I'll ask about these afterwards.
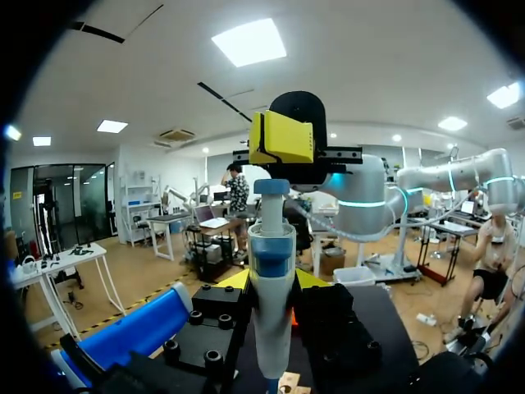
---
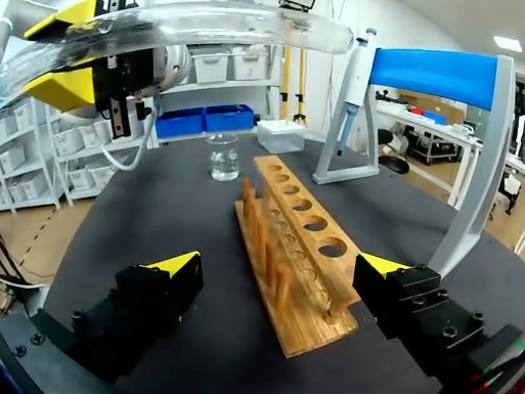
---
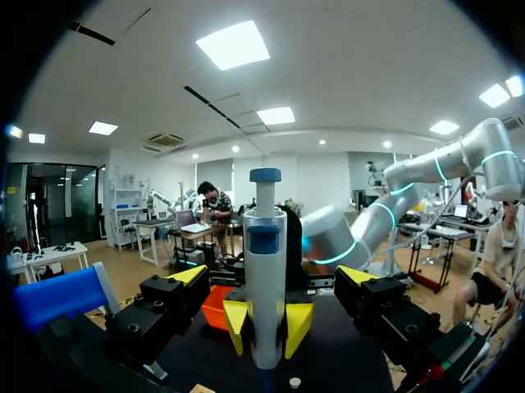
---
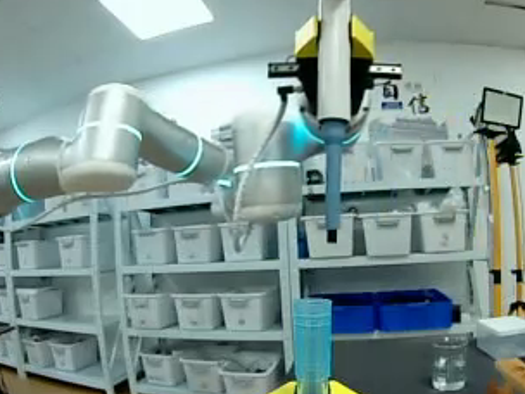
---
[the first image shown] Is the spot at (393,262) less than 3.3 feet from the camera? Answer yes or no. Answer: no
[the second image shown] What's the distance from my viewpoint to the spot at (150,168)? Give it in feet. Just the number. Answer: 1.7
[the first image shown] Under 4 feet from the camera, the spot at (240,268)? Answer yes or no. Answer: no
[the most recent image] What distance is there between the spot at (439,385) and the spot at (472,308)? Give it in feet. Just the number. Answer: 6.2
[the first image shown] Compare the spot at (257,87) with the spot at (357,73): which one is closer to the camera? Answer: spot at (357,73)
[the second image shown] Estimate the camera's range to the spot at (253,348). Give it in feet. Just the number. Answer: 0.5
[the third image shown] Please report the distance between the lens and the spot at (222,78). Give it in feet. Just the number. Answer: 5.5
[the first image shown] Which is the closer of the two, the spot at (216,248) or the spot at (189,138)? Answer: spot at (216,248)
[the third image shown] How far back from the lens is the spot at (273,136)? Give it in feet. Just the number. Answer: 12.3
